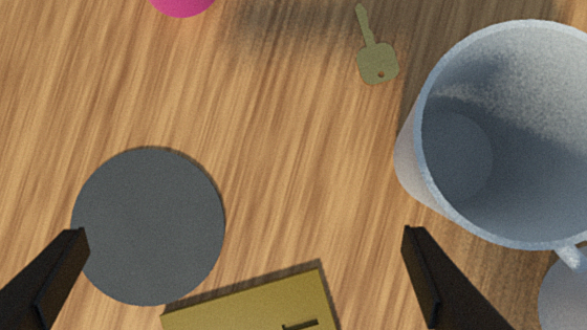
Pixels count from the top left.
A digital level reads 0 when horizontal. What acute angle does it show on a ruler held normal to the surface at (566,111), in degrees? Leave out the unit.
7
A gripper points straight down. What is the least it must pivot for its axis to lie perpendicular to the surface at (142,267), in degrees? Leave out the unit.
0
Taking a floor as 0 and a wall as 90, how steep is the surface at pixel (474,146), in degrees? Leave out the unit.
0
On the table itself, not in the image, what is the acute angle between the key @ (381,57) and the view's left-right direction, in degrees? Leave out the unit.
74
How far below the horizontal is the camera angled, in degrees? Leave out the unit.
86
